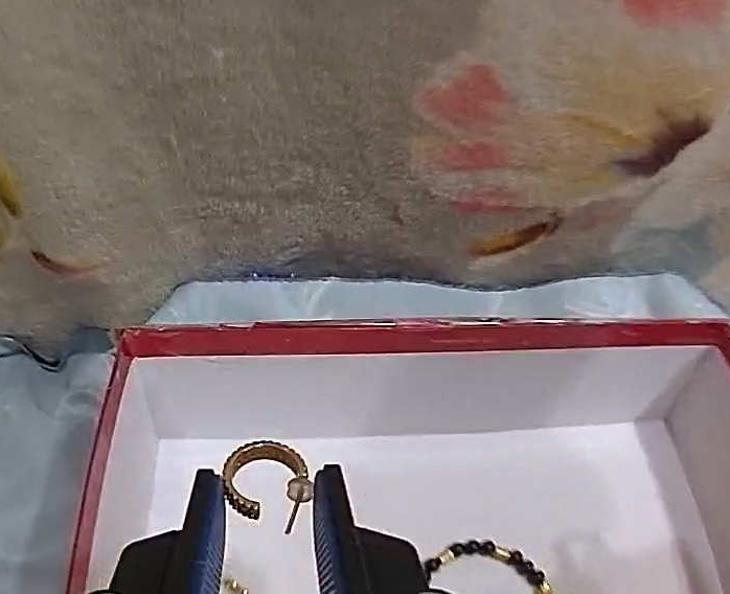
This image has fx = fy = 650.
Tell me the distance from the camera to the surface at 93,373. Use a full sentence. In this image, the depth of the surface at 93,373 is roughly 35.4 centimeters.
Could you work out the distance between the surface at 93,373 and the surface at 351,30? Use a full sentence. The surface at 93,373 and the surface at 351,30 are 24.2 centimeters apart.
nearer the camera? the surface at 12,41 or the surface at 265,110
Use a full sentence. Checking the surface at 12,41 against the surface at 265,110, the one with less depth is the surface at 12,41.
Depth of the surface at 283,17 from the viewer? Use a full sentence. The surface at 283,17 lies at roughly 25.4 centimeters from the camera.
